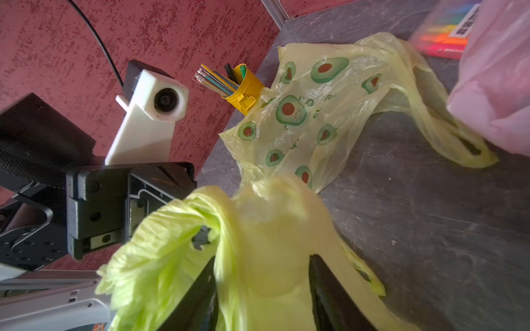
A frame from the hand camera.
To be level with the flat avocado bag at (315,115), the gripper must still advance 308mm.
The side of the gripper that the flat avocado bag at (315,115) is on is the right.
